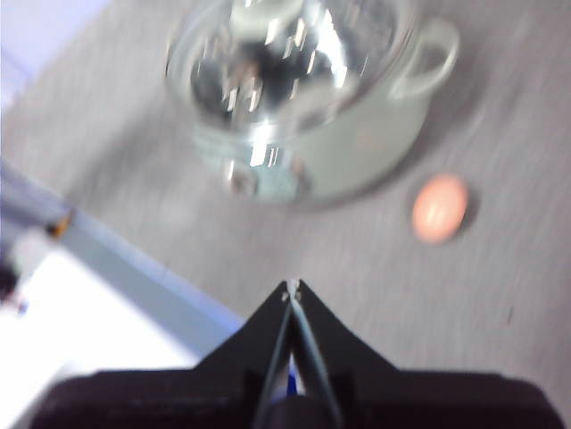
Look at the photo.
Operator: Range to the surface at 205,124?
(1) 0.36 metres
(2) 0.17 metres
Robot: (1) 0.36 metres
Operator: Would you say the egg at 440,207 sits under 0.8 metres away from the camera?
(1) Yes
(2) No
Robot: (1) Yes
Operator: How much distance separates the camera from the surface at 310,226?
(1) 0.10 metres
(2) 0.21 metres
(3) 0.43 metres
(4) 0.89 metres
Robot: (3) 0.43 metres
